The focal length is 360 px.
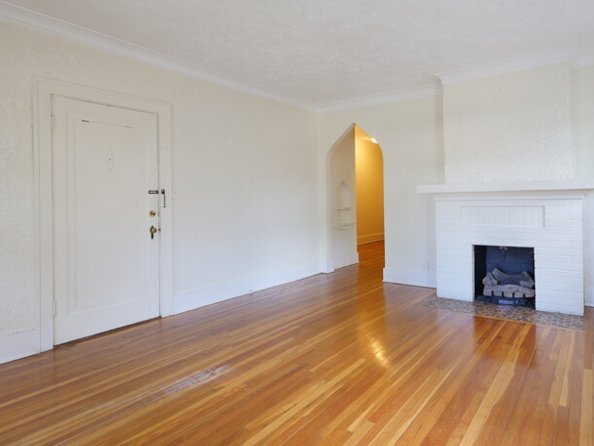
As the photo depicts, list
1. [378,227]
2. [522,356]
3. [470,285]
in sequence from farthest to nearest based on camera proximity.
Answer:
[378,227] > [470,285] > [522,356]

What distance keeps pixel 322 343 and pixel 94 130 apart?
8.94 ft

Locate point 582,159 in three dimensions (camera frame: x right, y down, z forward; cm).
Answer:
(304, -67, 342)

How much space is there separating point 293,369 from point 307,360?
6.2 inches

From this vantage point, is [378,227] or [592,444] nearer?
[592,444]

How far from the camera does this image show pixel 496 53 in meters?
3.37

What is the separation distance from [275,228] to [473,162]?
8.92 ft

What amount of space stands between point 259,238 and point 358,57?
2.56 metres

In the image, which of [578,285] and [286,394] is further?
[578,285]

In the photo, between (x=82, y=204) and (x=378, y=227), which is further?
(x=378, y=227)

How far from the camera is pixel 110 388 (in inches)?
99.8

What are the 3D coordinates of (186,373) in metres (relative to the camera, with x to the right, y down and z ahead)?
(-0.73, 1.02, 2.67)

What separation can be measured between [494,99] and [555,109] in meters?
0.62

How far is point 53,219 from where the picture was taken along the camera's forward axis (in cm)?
324

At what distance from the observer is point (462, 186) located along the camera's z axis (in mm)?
3732

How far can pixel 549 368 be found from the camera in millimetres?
2289

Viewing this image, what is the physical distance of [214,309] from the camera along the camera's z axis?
163 inches

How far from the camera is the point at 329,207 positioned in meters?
5.77

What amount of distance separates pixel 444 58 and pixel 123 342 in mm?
4056

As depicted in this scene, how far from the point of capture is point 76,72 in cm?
330

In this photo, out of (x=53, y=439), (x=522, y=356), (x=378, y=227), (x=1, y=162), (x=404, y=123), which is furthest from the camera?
(x=378, y=227)

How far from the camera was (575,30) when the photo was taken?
2.84 m

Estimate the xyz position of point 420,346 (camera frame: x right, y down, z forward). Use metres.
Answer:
(0.99, 0.97, 2.80)
